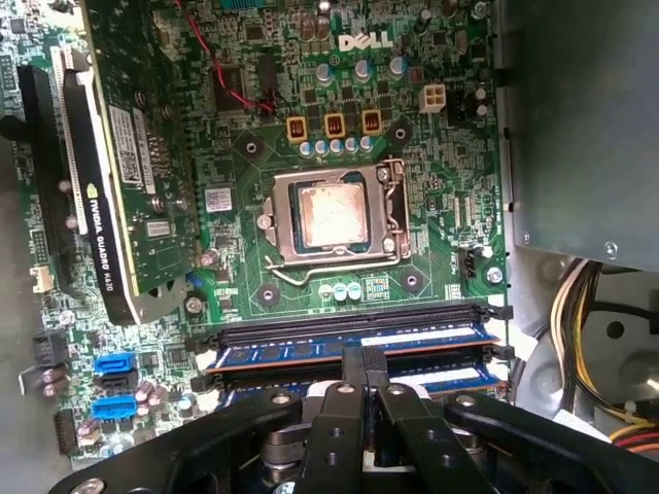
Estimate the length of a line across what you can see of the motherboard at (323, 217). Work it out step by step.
True size ≈ 24.5 cm
Opposite edges: (25, 234), (500, 207)
Apparent size = √((500 − 25)² + (234 − 207)²) = 476 px
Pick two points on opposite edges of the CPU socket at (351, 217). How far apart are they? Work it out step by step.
True size ≈ 7.5 cm
Opposite edges: (261, 229), (407, 210)
Apparent size = √((407 − 261)² + (229 − 210)²) = 147 px
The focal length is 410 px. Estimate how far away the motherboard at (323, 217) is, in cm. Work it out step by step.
Depth = focal length × true size ÷ apparent size = 410 × 24.5 ÷ 476 = 21.1 cm
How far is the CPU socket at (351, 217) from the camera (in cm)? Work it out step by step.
Depth = focal length × true size ÷ apparent size = 410 × 7.5 ÷ 147 = 20.9 cm
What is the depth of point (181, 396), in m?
0.216
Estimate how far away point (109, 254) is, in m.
0.139
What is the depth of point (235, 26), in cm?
19.9
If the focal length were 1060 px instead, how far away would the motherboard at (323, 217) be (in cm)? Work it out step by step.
Depth = focal length × true size ÷ apparent size = 1060 × 24.5 ÷ 476 = 54.6 cm
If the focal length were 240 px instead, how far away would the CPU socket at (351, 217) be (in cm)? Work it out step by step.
Depth = focal length × true size ÷ apparent size = 240 × 7.5 ÷ 147 = 12.2 cm
